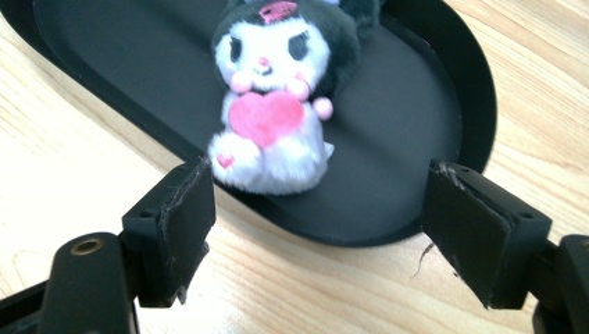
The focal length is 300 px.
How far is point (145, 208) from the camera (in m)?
0.068
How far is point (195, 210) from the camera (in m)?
0.083
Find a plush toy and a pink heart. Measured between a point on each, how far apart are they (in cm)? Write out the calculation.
Plush toy: at (286, 41), depth ≈ 13.3 cm
Pink heart: at (264, 116), depth ≈ 12.6 cm
Gap across the image ≈ 3.6 cm
Depth gap = 13.3 - 12.6 = 0.7 cm
Distance = sqrt(gap across the image^2 + depth gap^2) = sqrt(3.6^2 + 0.7^2) = 3.7 cm
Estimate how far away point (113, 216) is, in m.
0.166
